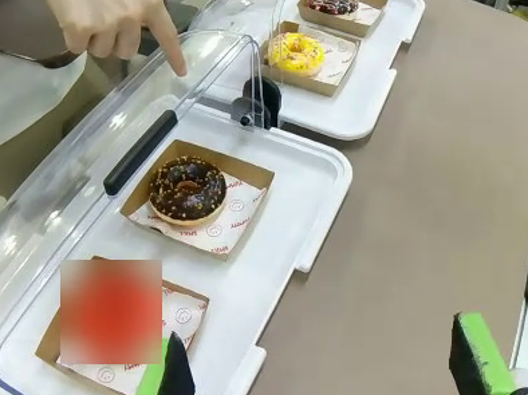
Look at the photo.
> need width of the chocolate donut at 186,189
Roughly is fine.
about 9 centimetres
